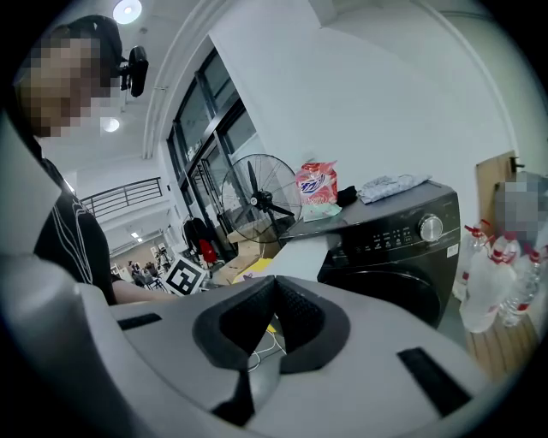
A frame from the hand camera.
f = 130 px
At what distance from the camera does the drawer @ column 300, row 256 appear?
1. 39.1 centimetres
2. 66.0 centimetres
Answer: 1
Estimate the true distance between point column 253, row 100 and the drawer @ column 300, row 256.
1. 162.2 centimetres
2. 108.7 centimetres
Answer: 1
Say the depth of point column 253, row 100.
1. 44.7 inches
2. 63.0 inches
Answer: 1
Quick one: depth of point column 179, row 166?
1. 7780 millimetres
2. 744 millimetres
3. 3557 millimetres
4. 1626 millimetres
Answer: 3
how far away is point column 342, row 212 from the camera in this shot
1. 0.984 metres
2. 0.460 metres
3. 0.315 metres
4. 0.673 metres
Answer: 2
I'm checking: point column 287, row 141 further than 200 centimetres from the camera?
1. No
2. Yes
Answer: 1
